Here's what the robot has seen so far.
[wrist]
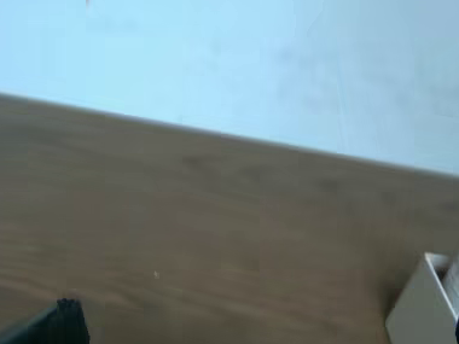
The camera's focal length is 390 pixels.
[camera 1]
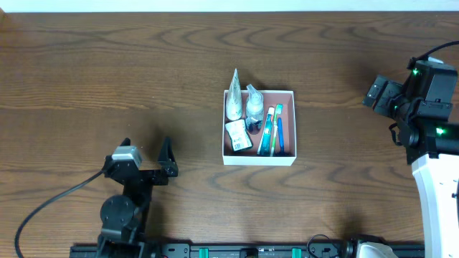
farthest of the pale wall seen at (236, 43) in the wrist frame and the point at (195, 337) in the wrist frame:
The pale wall seen at (236, 43) in the wrist frame
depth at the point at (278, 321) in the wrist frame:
34.7cm
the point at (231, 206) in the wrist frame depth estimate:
48.2cm
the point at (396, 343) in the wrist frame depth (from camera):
32.7cm
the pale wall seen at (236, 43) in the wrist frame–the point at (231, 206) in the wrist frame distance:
23.9cm
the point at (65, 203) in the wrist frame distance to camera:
44.0cm
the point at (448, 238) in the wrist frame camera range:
49.8cm
